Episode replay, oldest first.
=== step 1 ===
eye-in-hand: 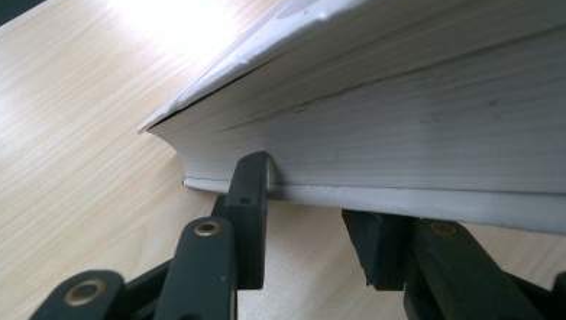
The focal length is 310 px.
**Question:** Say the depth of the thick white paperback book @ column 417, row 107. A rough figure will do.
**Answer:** I'd estimate 0.06 meters.

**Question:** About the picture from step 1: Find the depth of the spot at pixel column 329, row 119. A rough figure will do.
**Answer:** The spot at pixel column 329, row 119 sits about 0.08 meters away.

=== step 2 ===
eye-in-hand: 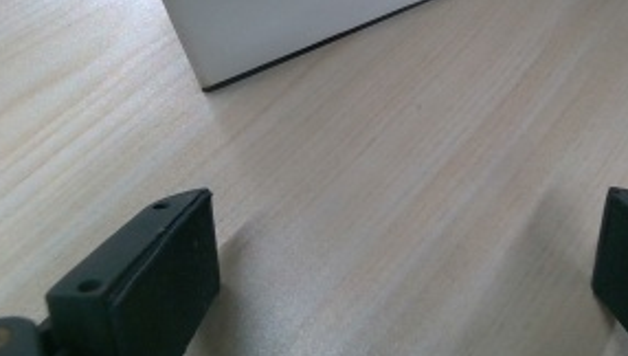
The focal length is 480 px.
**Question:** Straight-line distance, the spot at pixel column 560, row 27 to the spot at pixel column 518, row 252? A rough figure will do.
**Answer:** It comes to 0.07 meters.

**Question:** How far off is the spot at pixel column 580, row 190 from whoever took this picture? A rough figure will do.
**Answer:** I'd say 0.11 meters.

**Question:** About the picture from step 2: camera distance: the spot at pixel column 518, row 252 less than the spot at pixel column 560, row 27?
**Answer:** Yes.

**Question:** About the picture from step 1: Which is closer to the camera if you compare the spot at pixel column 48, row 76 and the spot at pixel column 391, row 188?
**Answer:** The spot at pixel column 391, row 188 is closest.

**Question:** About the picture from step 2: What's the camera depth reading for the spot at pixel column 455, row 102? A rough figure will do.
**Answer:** 0.12 meters.

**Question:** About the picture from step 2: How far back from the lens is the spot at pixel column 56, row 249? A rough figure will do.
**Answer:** I'd estimate 0.11 meters.

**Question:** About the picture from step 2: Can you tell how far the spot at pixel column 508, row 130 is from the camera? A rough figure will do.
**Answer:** It's roughly 0.12 meters from the lens.

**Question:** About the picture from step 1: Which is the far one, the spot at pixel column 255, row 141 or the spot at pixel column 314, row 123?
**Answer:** The spot at pixel column 255, row 141 is further away.

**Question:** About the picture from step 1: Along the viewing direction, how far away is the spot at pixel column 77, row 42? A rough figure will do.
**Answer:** 0.30 meters, roughly.

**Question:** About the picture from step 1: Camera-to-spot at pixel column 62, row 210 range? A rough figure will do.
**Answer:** Its depth is about 0.20 meters.

